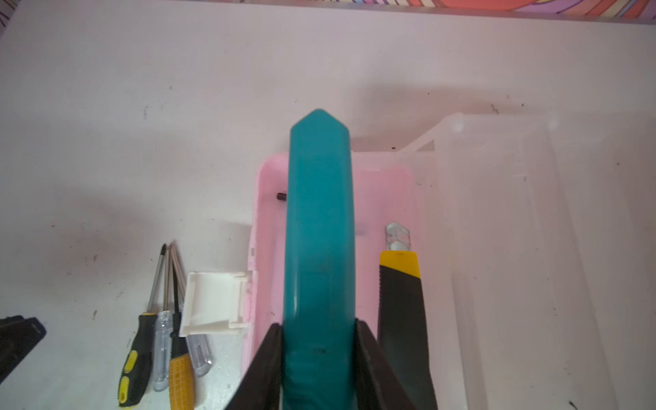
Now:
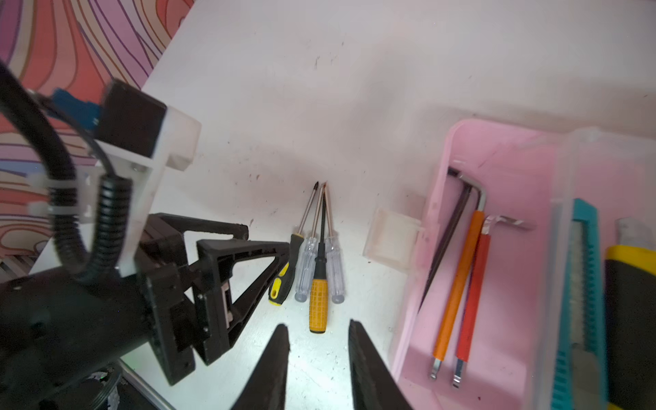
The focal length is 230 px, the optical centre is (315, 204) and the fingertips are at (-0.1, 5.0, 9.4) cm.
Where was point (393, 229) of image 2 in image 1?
[217, 288]
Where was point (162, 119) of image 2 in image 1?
out of view
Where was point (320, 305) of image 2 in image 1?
[180, 388]
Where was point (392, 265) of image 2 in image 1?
[221, 329]
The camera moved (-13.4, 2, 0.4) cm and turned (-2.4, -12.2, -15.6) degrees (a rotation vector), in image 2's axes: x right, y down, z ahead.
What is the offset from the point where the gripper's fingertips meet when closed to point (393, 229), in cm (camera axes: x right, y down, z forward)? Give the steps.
In image 1: (217, 288)
Lens distortion: small
Corrected for the turn = (217, 288) rotated by (2.4, 12.2, 15.6) degrees = (255, 251)
Parallax in x = 255 - 393 = -138 px
Pixels from centre = 255 - 315 = -60 px
Depth = (focal length · move right - pixels from centre · move ahead) / parallax = (230 · (-13.4) - (-60) · 0.4) / (-138) = (-3082 - (-24)) / (-138) = -3058 / (-138) = 22.2 cm
Right of the camera = (x - centre x) · depth / focal length = (393 - 315) · 22.2 / 230 = 7.5 cm
Down from the camera = (y - centre y) · depth / focal length = (229 - 204) · 22.2 / 230 = 2.4 cm
From the fingertips = (right, down, depth) - fingertips = (7.5, 2.4, 22.2) - (-0.1, 5.0, 9.4) = (7.6, -2.6, 12.8) cm
Between the fingers? no
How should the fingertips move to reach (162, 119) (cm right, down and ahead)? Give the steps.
In image 1: out of view, so can't triangulate
Estimated depth ≈ 12.5 cm
Right of the camera ≈ -8.3 cm
Down from the camera ≈ -4.3 cm
From the fingertips = (right, down, depth) - fingertips = (-8.3, -4.3, 12.5) - (-0.1, 5.0, 9.4) = (-8.2, -9.3, 3.1) cm
Between the fingers? no
